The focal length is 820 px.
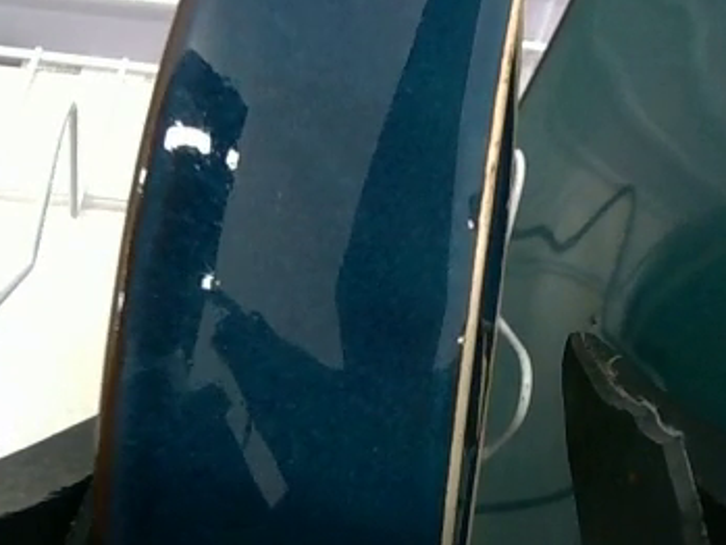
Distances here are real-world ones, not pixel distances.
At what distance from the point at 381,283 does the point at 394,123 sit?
0.016m

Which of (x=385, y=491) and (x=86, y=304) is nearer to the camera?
(x=385, y=491)

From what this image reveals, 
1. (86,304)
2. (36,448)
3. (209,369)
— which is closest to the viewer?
(209,369)

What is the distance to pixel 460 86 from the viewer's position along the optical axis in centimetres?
8.6

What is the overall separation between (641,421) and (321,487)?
4.3cm

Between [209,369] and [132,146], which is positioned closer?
[209,369]

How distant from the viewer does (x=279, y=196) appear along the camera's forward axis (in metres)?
0.074

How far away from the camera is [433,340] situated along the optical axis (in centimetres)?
8.2

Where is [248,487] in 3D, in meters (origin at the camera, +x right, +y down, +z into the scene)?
(-0.010, 0.019, 0.073)

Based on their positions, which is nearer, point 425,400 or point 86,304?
point 425,400

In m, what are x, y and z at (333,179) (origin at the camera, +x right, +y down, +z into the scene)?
(-0.003, -0.009, 0.077)

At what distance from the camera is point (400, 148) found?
8.1 centimetres

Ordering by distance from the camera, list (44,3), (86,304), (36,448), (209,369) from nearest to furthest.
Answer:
(209,369), (36,448), (86,304), (44,3)

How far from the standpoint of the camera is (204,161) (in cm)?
7.0

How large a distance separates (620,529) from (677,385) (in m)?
0.034

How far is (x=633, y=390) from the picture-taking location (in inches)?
4.38

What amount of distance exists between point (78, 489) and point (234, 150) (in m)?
0.035

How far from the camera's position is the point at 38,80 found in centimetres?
31.2

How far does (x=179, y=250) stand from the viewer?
0.069 m

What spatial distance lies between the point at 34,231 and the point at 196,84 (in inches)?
8.97

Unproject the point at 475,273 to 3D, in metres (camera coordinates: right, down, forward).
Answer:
(0.012, 0.000, 0.085)

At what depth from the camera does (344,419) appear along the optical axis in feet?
0.254

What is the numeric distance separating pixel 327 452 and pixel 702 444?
0.148 feet
